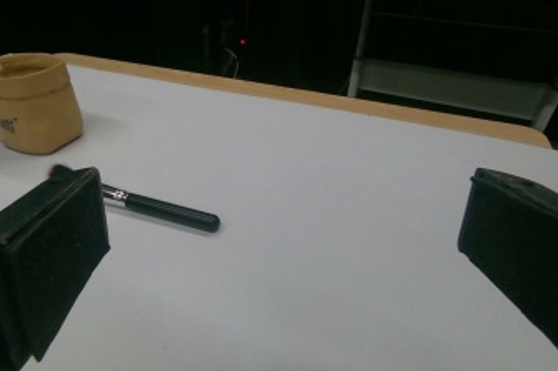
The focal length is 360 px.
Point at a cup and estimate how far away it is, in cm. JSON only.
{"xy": [34, 113], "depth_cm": 32.0}
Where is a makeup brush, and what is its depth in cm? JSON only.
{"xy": [139, 203], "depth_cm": 26.4}
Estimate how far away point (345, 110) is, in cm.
46.4
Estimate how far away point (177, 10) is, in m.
1.533
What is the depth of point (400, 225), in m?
0.261
